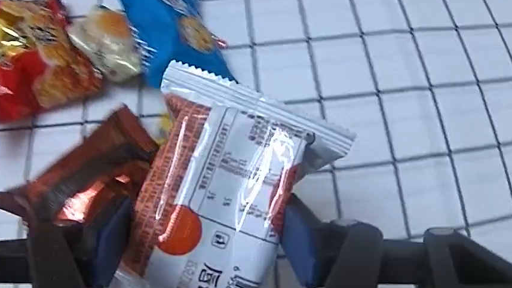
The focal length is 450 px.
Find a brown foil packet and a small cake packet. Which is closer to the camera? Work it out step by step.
Brown foil packet: pixel (91, 183), depth ≈ 20.7 cm
Small cake packet: pixel (109, 45), depth ≈ 27.9 cm
Depths: 20.7 < 27.9
Closer: brown foil packet
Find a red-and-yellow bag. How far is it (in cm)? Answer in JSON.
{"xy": [14, 63], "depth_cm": 26.7}
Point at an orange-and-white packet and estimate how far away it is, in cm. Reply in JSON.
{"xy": [235, 171], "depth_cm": 13.5}
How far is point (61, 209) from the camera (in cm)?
20.1
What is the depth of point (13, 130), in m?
0.29
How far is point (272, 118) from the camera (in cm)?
14.6
